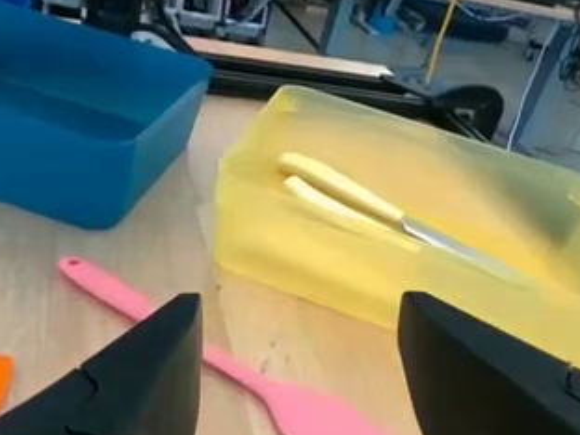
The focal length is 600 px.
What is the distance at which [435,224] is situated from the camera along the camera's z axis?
499 mm

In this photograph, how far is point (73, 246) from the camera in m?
0.35

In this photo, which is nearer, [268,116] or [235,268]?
[235,268]

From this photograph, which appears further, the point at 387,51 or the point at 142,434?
the point at 387,51

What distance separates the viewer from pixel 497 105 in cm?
71.7

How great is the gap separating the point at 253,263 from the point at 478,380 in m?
0.29

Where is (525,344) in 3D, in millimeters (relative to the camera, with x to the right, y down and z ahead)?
(32, 18, 85)

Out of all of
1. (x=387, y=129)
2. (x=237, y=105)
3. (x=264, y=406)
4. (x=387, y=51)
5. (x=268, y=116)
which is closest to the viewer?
(x=264, y=406)

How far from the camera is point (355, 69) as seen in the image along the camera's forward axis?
780mm

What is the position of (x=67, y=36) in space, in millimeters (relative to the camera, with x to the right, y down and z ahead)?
(-188, -153, 488)

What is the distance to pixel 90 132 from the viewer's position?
0.48 m

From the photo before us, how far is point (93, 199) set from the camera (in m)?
0.35

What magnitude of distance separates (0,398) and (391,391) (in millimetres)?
193

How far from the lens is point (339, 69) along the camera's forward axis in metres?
0.77

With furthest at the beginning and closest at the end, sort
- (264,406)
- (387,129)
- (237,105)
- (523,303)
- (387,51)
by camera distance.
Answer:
(387,51) → (237,105) → (387,129) → (523,303) → (264,406)

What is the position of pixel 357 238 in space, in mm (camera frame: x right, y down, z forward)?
(38, 12, 346)

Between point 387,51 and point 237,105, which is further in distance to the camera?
point 387,51

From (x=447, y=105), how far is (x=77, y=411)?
0.68m

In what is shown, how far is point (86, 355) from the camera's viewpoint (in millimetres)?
286

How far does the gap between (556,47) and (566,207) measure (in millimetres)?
2761

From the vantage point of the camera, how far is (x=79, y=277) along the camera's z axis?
1.069ft

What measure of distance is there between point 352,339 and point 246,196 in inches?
4.04

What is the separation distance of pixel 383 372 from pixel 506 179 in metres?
0.24
